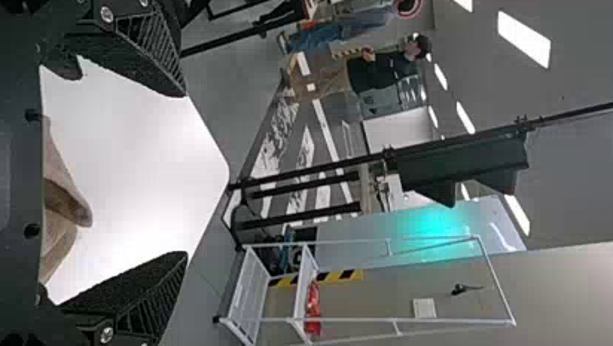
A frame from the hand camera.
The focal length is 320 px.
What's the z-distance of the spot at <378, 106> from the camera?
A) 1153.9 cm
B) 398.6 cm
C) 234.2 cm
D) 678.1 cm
A
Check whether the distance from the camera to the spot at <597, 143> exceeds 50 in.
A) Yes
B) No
A
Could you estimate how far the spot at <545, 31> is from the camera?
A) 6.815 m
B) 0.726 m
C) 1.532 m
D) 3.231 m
D
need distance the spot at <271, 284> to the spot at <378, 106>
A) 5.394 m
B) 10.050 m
B
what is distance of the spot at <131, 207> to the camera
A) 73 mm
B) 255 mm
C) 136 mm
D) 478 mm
D
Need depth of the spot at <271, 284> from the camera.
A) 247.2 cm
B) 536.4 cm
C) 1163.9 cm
A
